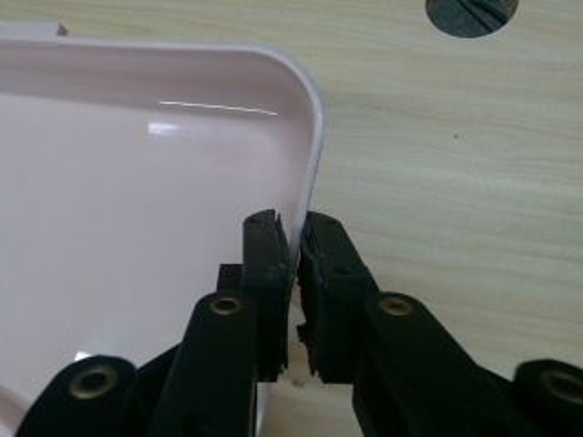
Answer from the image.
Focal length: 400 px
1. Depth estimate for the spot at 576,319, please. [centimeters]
19.8cm
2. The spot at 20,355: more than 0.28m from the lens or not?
nope
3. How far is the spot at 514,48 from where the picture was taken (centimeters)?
23.1cm
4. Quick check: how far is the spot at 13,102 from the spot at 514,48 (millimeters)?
261mm
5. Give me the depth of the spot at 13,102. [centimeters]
16.9cm
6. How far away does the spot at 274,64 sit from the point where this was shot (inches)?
4.4in
